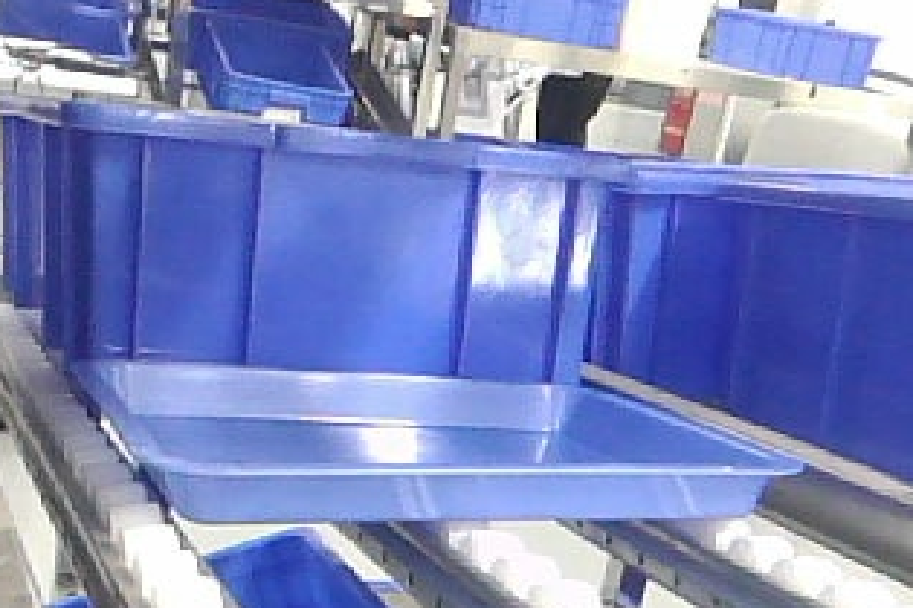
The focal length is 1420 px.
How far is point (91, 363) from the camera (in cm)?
78.4
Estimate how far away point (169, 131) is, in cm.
77.5
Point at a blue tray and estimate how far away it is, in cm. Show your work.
Location: (242, 441)
Opposite edges: (122, 437), (779, 474)
Size in pixels = sqrt((779 - 122)**2 + (474 - 437)**2) = 658 px
Physical size ~ 33.6 cm
Depth = focal length * physical size / size in pixels = 1420 * 33.6 / 658 = 72.5 cm
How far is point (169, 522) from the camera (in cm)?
58.8
